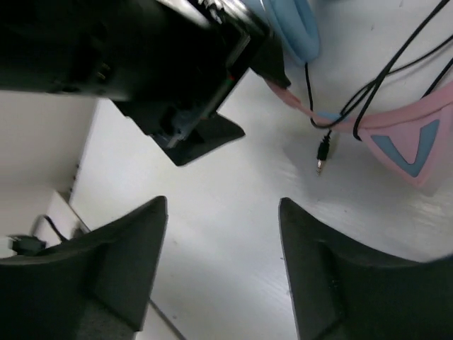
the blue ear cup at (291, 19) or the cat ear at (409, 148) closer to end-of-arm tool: cat ear
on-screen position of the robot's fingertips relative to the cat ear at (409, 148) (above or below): below
